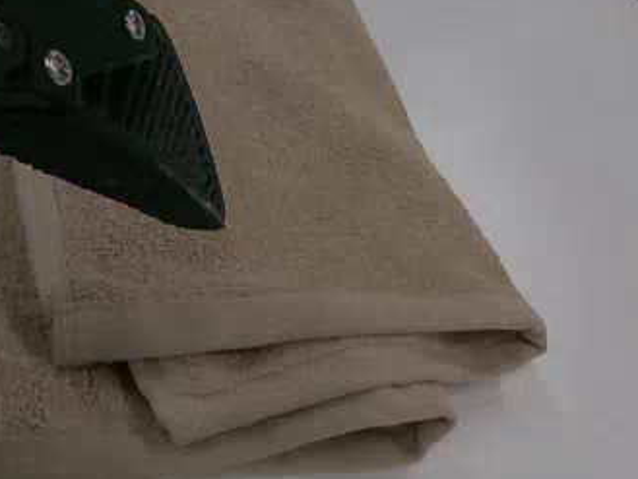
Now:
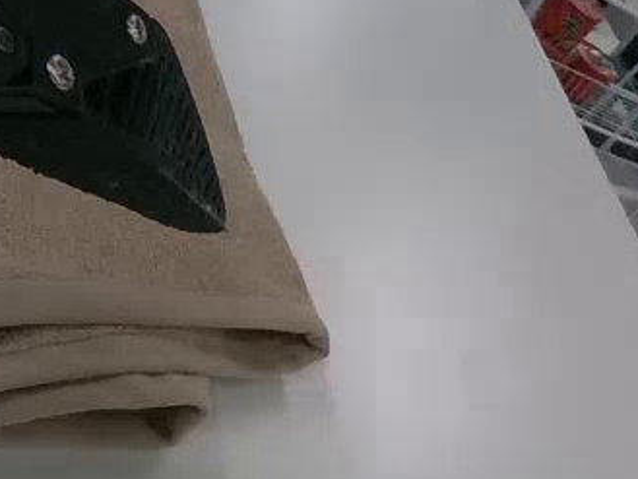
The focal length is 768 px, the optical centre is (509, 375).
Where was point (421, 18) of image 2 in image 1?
out of view
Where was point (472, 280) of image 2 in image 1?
[555, 85]
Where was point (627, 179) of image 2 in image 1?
hidden
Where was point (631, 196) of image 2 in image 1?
hidden
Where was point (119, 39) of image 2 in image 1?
on the gripper
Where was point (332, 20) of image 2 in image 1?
out of view
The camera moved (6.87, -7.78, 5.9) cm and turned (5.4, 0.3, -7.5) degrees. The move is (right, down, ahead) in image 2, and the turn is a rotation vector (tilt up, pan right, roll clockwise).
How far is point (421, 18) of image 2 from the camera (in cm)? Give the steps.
Match in image 1: out of view, so can't triangulate
Estimated depth: about 59.1 cm
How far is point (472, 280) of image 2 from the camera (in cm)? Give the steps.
Match in image 1: (555, 85)
Lens distortion: small
With the camera's turn undone = (555, 85) rotated by (-5.4, -0.3, 7.5) degrees = (581, 173)
Disparity in x = 581 - 472 = 109 px
Pixels from centre = 581 - 509 = 72 px
Depth = (focal length * move right - pixels from centre * move ahead) / disparity = (768 * 6.87 - 72 * 5.9) / 109 = (5276.16 - 424.8) / 109 = 4851.36 / 109 = 44.5 cm
